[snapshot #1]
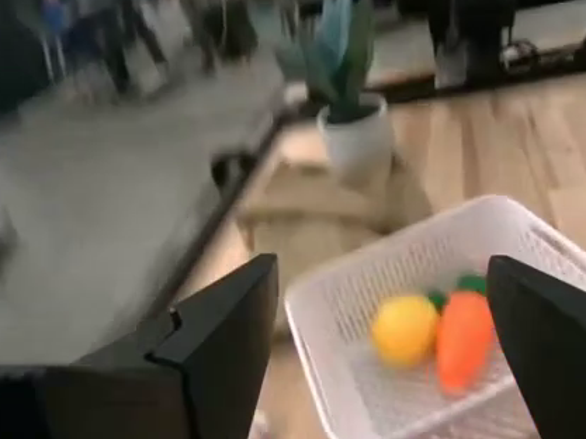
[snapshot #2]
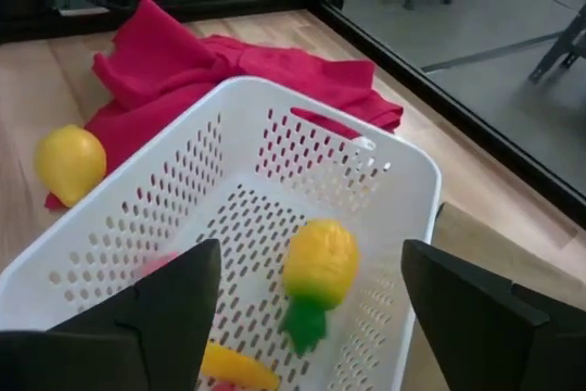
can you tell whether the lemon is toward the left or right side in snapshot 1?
right
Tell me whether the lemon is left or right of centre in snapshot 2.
left
